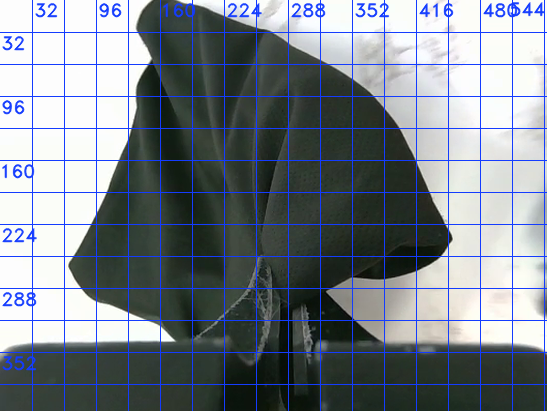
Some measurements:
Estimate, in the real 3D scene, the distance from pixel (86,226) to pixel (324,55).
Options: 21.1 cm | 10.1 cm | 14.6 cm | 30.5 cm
21.1 cm
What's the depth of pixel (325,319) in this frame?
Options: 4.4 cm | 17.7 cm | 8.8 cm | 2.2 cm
8.8 cm
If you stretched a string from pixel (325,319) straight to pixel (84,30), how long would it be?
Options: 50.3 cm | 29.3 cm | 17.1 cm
29.3 cm
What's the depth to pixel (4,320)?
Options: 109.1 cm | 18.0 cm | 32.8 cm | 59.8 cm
32.8 cm
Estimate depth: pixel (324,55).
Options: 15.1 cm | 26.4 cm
26.4 cm
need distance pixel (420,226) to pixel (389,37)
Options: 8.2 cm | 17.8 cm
17.8 cm
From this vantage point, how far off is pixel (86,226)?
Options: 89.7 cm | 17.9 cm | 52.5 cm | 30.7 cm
30.7 cm
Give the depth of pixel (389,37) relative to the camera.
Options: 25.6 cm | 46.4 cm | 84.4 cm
25.6 cm
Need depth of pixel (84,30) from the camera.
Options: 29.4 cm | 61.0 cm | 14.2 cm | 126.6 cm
29.4 cm
